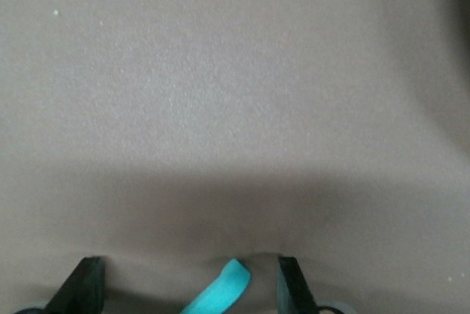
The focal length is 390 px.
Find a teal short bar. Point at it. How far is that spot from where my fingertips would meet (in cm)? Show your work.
Where the fingertips would meet: pixel (188, 272), depth ~ 16.4 cm
Teal short bar: pixel (213, 296), depth ~ 14.1 cm
Forward = object depth - fingertip depth = 14.1 - 16.4 = -2.3 cm
Right of the fingertips ~ 1.0 cm
Down from the fingertips ~ 0.0 cm
Distance = sqrt(forward**2 + right**2 + down**2) = sqrt((-2.3)**2 + 1.0**2 + 0.0**2) = 2.5 cm
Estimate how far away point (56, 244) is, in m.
0.15
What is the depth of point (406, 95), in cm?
15.4
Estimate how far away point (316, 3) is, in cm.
15.7
